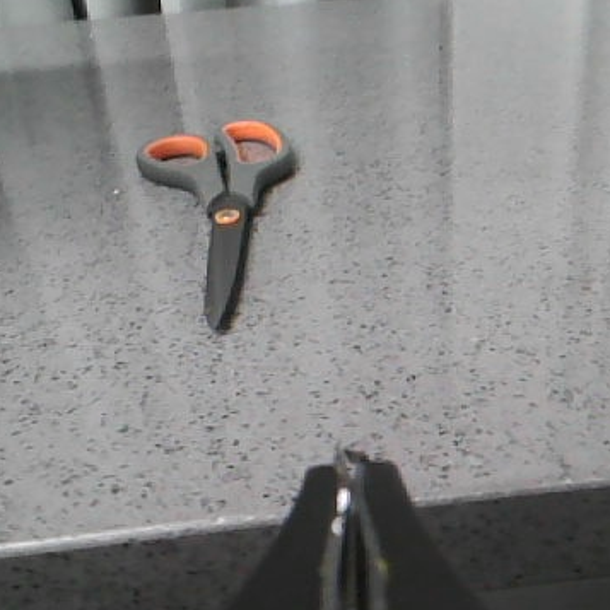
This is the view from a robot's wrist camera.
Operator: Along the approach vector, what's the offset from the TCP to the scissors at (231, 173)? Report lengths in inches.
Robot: 12.0
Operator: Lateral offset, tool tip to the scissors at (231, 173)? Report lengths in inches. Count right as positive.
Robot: -2.2
